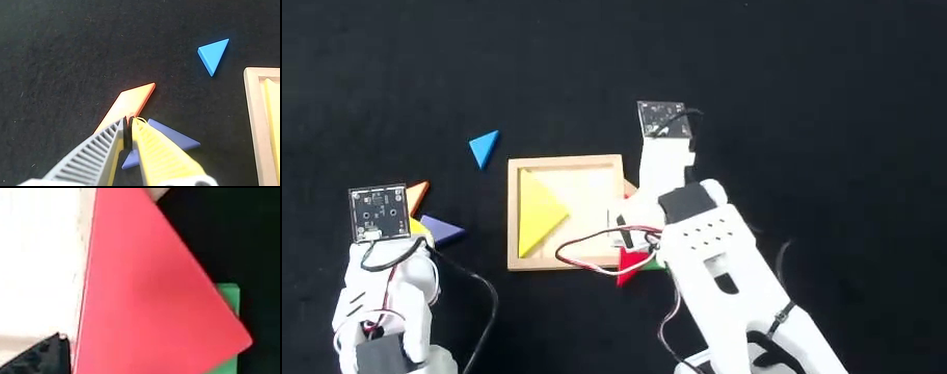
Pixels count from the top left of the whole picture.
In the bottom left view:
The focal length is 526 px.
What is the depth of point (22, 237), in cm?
16.0
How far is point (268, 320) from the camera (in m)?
0.156
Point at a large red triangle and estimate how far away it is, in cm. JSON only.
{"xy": [143, 313], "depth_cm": 15.4}
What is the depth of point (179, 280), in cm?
15.0
